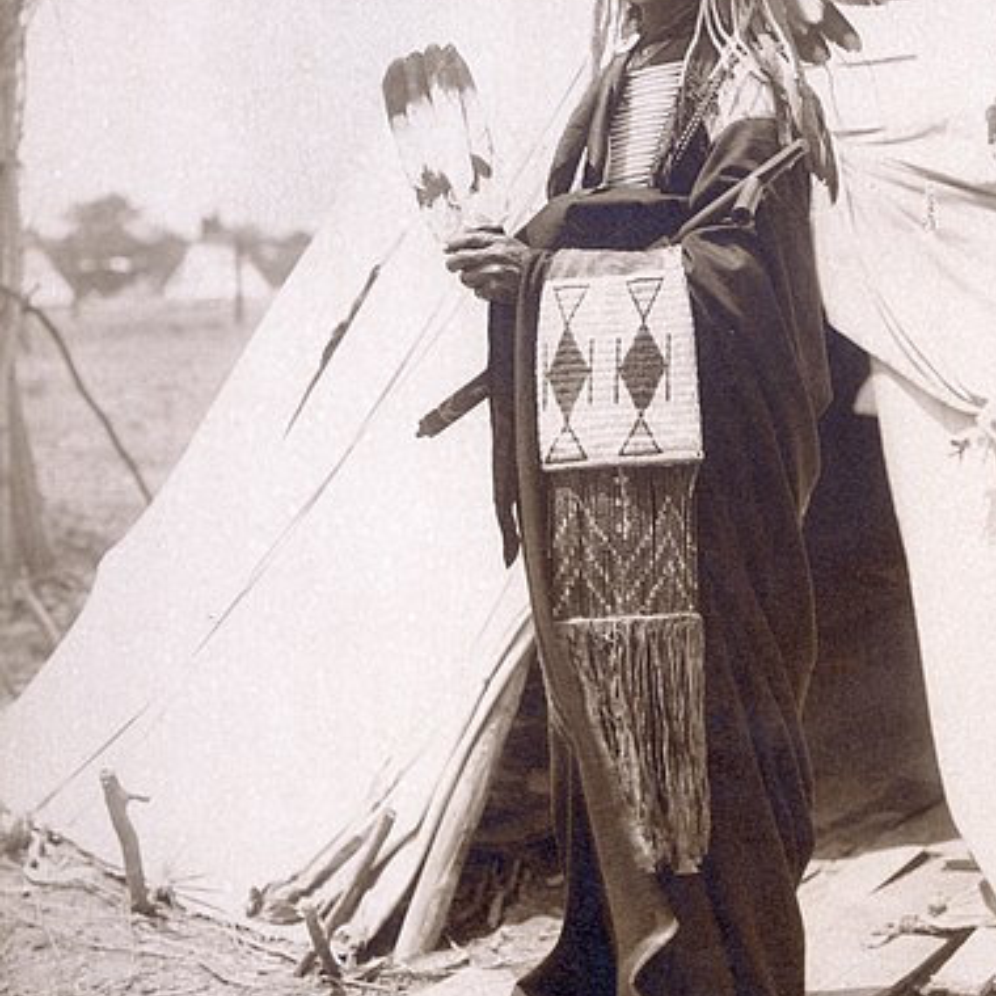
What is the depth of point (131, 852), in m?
3.203
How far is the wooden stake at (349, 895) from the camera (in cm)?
329.5
